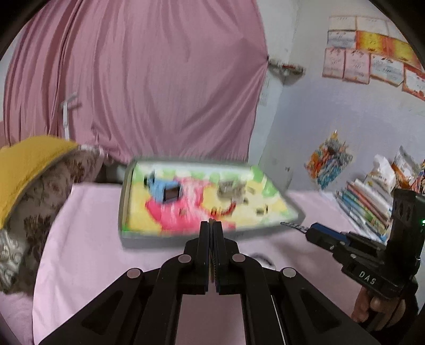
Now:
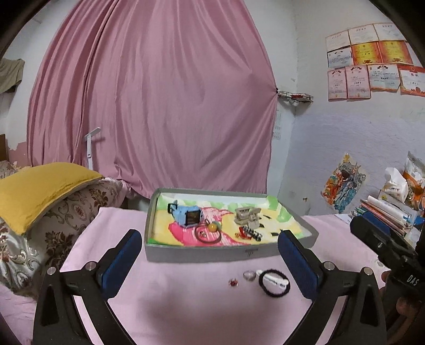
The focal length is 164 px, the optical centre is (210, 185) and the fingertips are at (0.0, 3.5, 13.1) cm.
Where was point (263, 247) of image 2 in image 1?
[249, 232]
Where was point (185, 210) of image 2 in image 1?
[163, 185]
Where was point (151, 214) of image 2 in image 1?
[126, 189]
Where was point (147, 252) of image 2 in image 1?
[122, 240]
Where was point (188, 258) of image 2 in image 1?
[167, 245]
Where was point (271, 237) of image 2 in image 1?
[255, 216]
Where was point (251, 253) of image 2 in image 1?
[236, 237]
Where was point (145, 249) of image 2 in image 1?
[120, 237]
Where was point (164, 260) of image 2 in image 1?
[141, 247]
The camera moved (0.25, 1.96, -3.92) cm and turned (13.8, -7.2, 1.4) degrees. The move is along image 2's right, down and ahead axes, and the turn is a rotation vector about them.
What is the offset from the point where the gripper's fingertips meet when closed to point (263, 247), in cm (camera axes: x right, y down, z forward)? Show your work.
Match in image 1: (249, 232)
Lens distortion: too large to triangulate
Estimated depth: about 24.7 cm
Right of the camera: about 8.9 cm
Down from the camera: about 10.3 cm
From the fingertips = (right, down, depth) - fingertips = (8.9, 10.3, 24.7) - (0.0, 3.5, 13.1) = (8.9, 6.8, 11.6) cm
Is that point where the fingertips would close? no
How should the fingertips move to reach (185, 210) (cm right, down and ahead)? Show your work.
Match in image 1: (163, 185)
Lens distortion: small
Corrected for the turn = (163, 185) rotated by (-13.8, 7.2, -1.4) degrees = (184, 226)
Shift in y = 226 - 210 = 16 px
Pixels from centre = 226 - 185 = 41 px
Depth = (focal length * move down - pixels from centre * move ahead) / shift = (164 * 1.96 - 41 * (-3.92)) / 16 = (321.44 - (-160.72)) / 16 = 482.16 / 16 = 30.1 cm
Right of the camera: about -4.7 cm
Down from the camera: about 4.8 cm
From the fingertips = (right, down, depth) - fingertips = (-4.7, 4.8, 30.1) - (0.0, 3.5, 13.1) = (-4.7, 1.3, 17.0) cm
Is that point where the fingertips would close? no
